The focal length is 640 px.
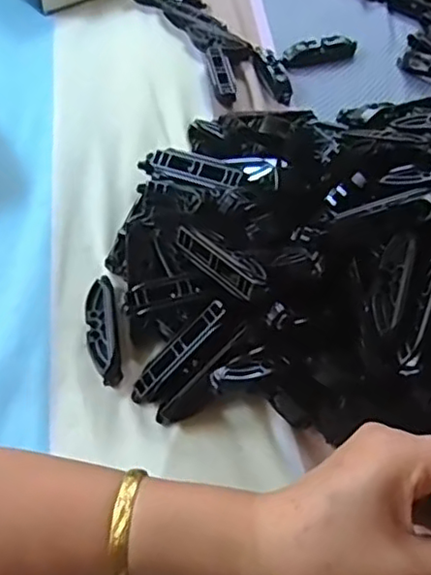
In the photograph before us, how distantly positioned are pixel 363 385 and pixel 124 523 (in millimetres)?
157

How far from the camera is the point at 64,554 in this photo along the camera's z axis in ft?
0.921

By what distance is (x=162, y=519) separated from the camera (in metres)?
0.285

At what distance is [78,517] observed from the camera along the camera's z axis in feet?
0.928

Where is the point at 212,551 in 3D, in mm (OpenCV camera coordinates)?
(-1, 114, 274)

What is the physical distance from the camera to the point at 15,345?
1.361 feet

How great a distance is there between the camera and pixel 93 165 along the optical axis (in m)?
0.525

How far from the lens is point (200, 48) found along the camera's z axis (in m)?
0.640

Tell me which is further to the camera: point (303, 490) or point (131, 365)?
point (131, 365)

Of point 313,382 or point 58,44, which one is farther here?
point 58,44

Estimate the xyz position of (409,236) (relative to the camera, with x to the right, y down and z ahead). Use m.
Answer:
(0.114, -0.030, 0.374)

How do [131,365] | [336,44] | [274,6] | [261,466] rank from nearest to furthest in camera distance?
[261,466] → [131,365] → [336,44] → [274,6]

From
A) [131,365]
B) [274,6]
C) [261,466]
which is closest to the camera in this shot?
[261,466]

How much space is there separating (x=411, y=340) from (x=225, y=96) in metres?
0.327

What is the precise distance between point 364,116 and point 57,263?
0.247m

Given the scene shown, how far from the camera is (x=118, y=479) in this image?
0.978ft

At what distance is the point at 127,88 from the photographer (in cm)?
59.2

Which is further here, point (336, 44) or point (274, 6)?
point (274, 6)

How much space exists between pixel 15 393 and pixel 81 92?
0.310 metres

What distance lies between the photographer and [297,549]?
0.262 m

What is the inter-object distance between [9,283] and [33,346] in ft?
0.198

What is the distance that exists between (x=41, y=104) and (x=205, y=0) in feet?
0.788

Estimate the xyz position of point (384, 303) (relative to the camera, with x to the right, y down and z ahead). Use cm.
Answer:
(9.4, 0.9, 35.2)
